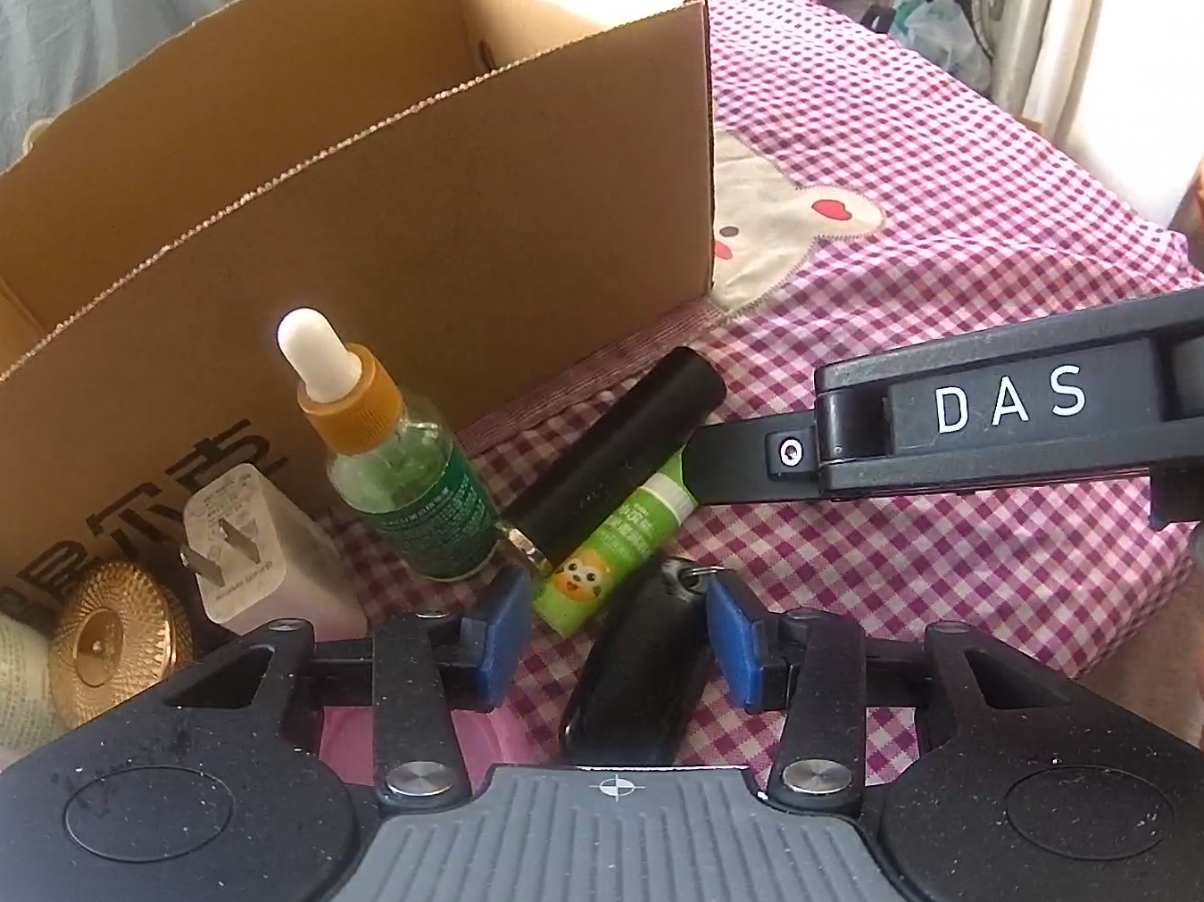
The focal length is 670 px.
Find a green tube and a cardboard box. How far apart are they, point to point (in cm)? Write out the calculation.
Green tube: pixel (644, 522), depth ≈ 17.2 cm
Cardboard box: pixel (446, 139), depth ≈ 13.2 cm
Difference in the image plane ≈ 9.7 cm
Depth difference = 17.2 − 13.2 = 4.0 cm
Straight-line distance = √(difference in the image plane² + depth difference²) = √(9.7² + 4.0²) = 10.5 cm
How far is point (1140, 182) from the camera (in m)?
0.789
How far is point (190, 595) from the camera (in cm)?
17.8
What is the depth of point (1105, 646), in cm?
14.7
